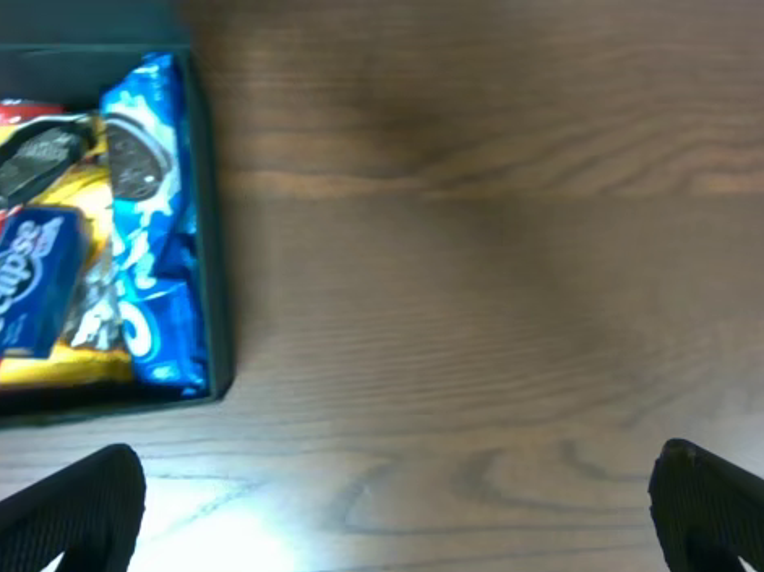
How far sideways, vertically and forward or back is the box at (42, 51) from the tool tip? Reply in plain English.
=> Move the gripper 16.9 cm to the left, 7.1 cm up and 20.1 cm forward.
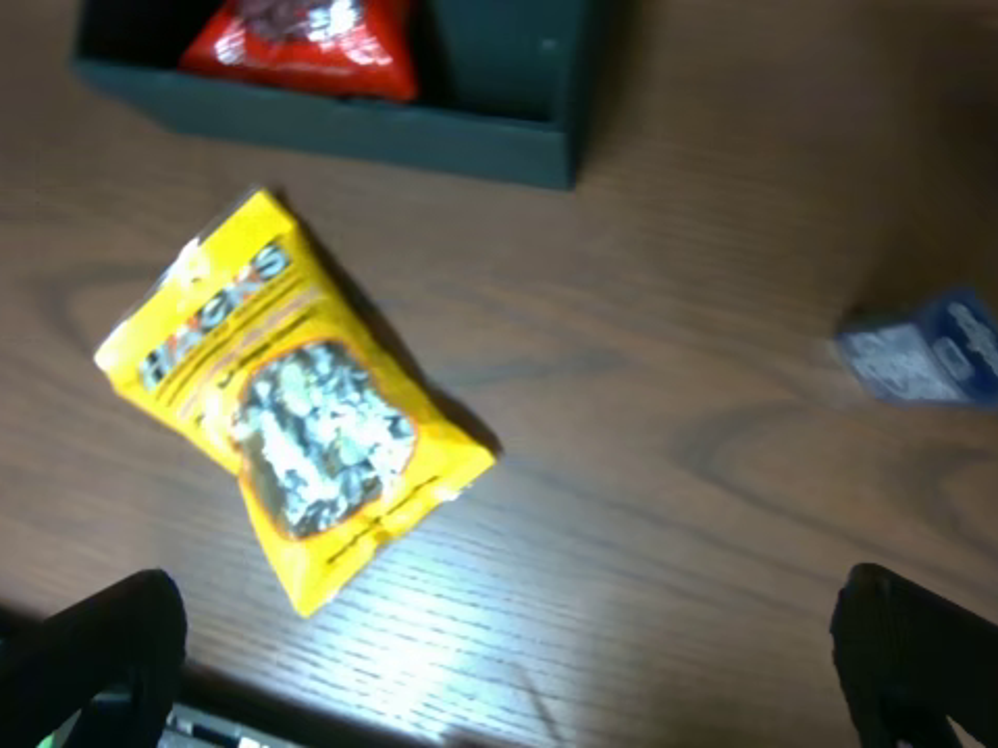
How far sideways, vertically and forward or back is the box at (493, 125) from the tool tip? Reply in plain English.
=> Move the gripper 0.5 cm to the left, 5.1 cm up and 18.0 cm forward.
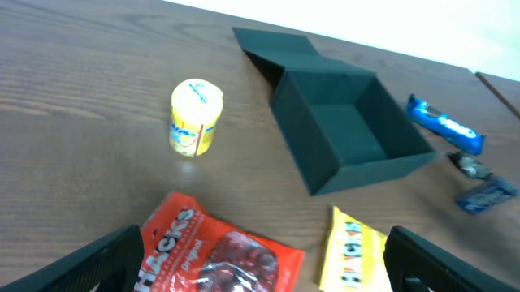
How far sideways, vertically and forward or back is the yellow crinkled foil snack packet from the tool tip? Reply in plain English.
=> Move the gripper 10.6 cm to the right, 18.8 cm down and 13.6 cm forward.
